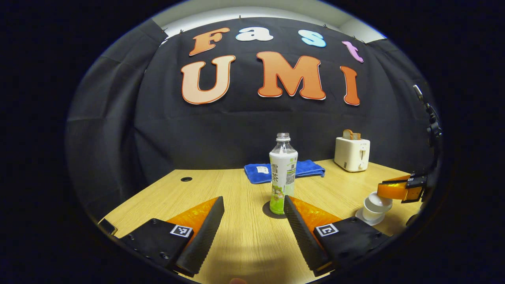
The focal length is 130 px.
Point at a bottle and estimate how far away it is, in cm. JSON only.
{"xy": [283, 154], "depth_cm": 24.0}
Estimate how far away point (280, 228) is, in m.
0.21
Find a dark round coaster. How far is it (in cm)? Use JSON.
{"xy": [269, 213], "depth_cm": 27.0}
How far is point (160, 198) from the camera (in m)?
0.30
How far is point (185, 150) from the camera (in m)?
0.60
